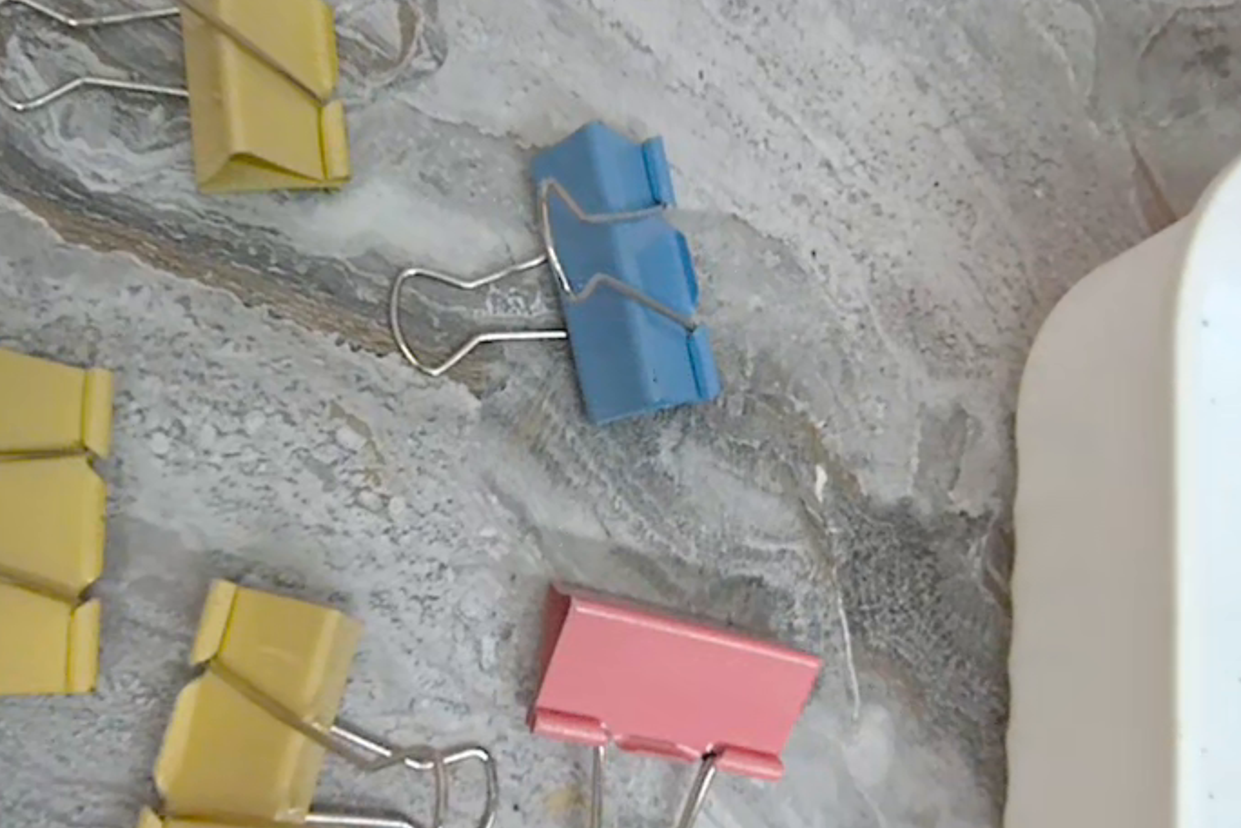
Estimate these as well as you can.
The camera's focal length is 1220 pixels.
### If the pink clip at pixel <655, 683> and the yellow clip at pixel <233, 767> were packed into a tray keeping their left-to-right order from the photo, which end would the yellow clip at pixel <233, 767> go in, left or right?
left

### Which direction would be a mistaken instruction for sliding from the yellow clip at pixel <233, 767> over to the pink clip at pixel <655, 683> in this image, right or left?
left

